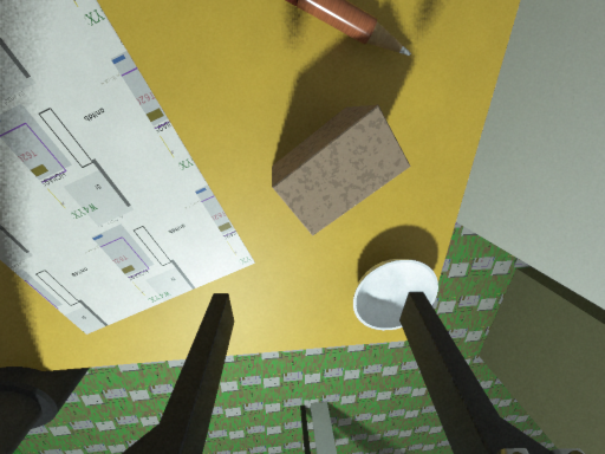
Question: How far from the camera would you say the bowl at (x=391, y=291) is? (Unit: cm) Just the number.
Answer: 30.3

Question: How far from the camera would you say the box at (x=338, y=166) is? (Unit: cm) Just the number.
Answer: 16.3

Question: How far from the camera would you say the marker at (x=351, y=21) is? (Unit: cm) Just the number.
Answer: 17.9

Question: How far from the camera would you say the spot at (x=371, y=162) is? (Unit: cm) Just the number.
Answer: 16.5

Question: How far from the camera would you say the spot at (x=548, y=213) is? (Unit: cm) Just the number.
Answer: 51.3

